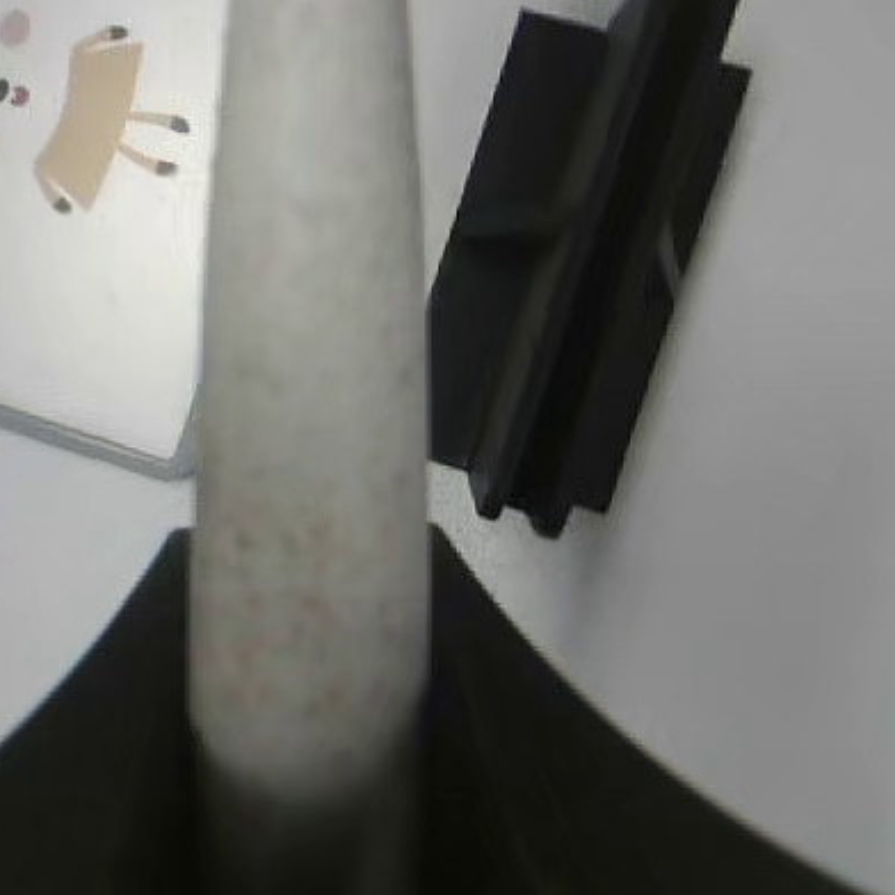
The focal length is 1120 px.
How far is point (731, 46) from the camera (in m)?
0.369
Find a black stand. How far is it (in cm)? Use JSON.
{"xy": [597, 167], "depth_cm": 25.6}
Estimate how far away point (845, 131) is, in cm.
36.5
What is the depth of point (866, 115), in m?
0.364
